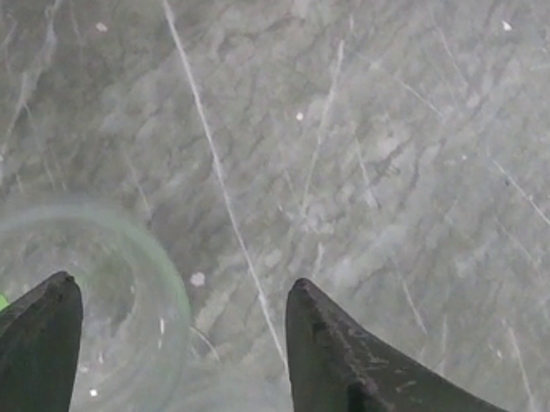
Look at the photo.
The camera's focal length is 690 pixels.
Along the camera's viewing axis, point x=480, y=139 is 38.9 cm out.
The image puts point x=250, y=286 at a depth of 34.6 cm.
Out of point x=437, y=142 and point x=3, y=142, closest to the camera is point x=3, y=142.
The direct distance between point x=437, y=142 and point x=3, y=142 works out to 22.4 cm.
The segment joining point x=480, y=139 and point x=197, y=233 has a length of 16.6 cm.
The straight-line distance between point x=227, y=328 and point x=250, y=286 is 2.3 cm.
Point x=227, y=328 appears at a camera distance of 34.2 cm.
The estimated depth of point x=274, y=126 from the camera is 35.3 cm.
